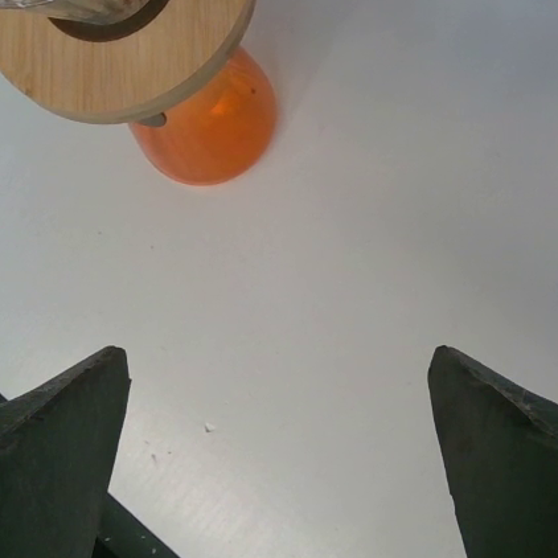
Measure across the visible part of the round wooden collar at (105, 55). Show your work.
Actual size ≈ 9.9 cm
Edge pixels: (2, 72), (243, 34)
Size in pixels = √((243 - 2)² + (72 - 34)²) = 244 px
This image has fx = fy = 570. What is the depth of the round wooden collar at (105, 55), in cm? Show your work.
Depth = focal length · actual size / size in pixels = 570 · 9.9 / 244 = 23.1 cm
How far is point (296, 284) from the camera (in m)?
0.343
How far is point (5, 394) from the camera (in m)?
0.364
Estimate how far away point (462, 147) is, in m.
0.338
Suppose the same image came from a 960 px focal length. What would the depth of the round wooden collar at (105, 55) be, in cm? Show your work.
Depth = focal length · actual size / size in pixels = 960 · 9.9 / 244 = 39.0 cm
